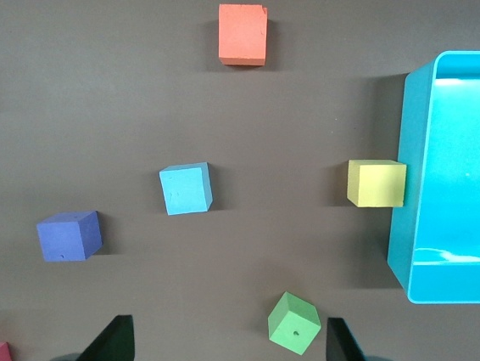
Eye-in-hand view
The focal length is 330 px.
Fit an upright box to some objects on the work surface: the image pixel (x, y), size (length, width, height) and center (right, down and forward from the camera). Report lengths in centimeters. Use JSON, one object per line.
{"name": "orange cube", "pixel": [242, 29], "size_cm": [6.6, 5.8, 6.2], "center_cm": [0.5, -18.6, 44.9]}
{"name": "yellow cube", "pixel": [371, 183], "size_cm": [6.9, 6.5, 6.0], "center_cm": [19.3, 0.0, 47.3]}
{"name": "dark blue cube", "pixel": [71, 236], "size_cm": [6.8, 6.5, 6.1], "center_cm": [-25.7, 8.1, 51.1]}

